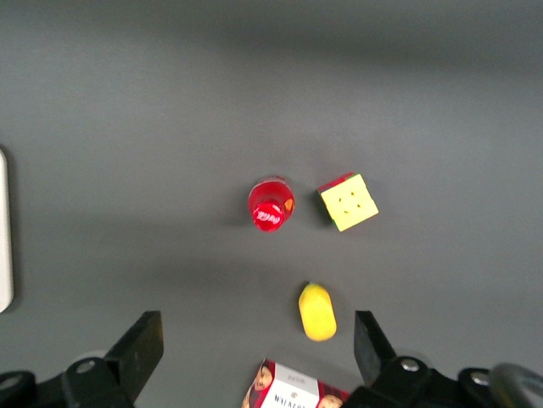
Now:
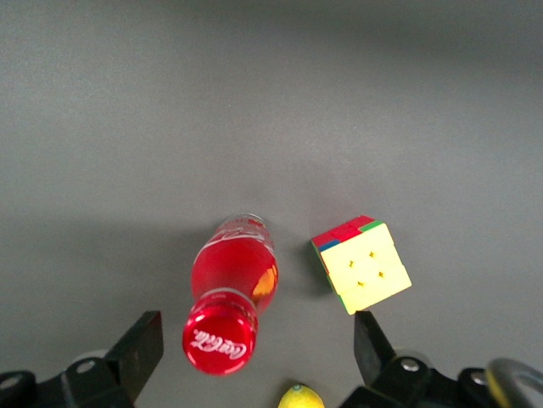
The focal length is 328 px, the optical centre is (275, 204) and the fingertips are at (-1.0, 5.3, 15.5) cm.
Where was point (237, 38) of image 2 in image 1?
[263, 60]
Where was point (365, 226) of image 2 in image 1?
[348, 177]
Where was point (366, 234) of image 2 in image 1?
[348, 181]
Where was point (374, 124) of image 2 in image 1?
[356, 111]
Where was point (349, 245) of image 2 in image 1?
[338, 188]
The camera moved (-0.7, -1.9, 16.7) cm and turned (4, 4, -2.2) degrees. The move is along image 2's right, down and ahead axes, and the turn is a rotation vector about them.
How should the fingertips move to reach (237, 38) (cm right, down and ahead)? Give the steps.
Match in image 1: (263, 60)
Lens distortion: small
With the camera's turn undone = (263, 60) rotated by (-4, -4, 2.2) degrees = (246, 85)
Parallax in y = 85 - 38 = 47 px
Pixels from centre = 85 - 204 = -119 px
Depth = (focal length * move down - pixels from centre * move ahead) / parallax = (328 * (-1.9) - (-119) * 16.7) / 47 = (-623.2 - (-1987.3)) / 47 = 1364.1 / 47 = 29.0 cm
Right of the camera = (x - centre x) * depth / focal length = (237 - 275) * 29.0 / 328 = -3.4 cm
Down from the camera = (y - centre y) * depth / focal length = (38 - 204) * 29.0 / 328 = -14.7 cm
From the fingertips = (right, down, depth) - fingertips = (-3.4, -14.7, 29.0) - (-1.0, 5.3, 15.5) = (-2.4, -20.0, 13.5) cm
Between the fingers? no
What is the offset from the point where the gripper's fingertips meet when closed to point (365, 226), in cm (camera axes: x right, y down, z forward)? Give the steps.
Match in image 1: (348, 177)
Lens distortion: small
With the camera's turn undone = (348, 177) rotated by (-4, -4, 2.2) degrees = (325, 203)
Parallax in x = 325 - 365 = -40 px
Pixels from centre = 325 - 275 = 50 px
Depth = (focal length * move right - pixels from centre * move ahead) / parallax = (328 * (-0.7) - 50 * 16.7) / (-40) = (-229.6 - 835) / (-40) = -1064.6 / (-40) = 26.6 cm
Right of the camera = (x - centre x) * depth / focal length = (365 - 275) * 26.6 / 328 = 7.3 cm
Down from the camera = (y - centre y) * depth / focal length = (226 - 204) * 26.6 / 328 = 1.8 cm
From the fingertips = (right, down, depth) - fingertips = (7.3, 1.8, 26.6) - (-1.0, 5.3, 15.5) = (8.3, -3.5, 11.1) cm
Between the fingers? no
